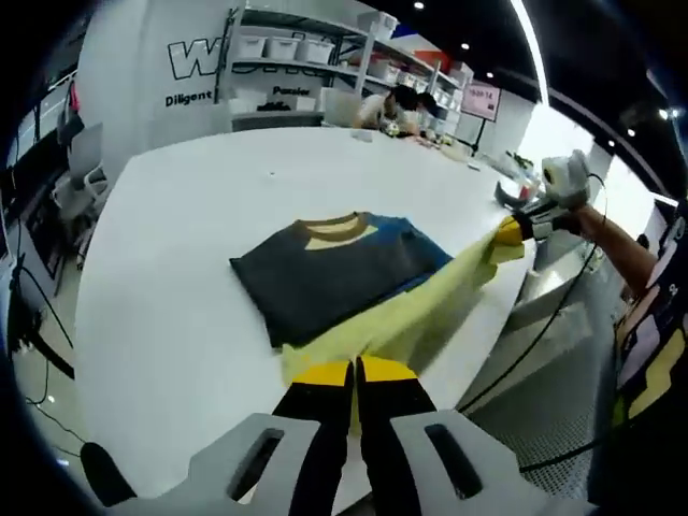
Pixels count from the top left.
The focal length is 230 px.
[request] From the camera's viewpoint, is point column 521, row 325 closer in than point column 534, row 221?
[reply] No
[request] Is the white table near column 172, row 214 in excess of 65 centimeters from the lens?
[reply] No
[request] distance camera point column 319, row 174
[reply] Approximately 57.2 centimeters
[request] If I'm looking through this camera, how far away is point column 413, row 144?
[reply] Approximately 127.5 centimeters
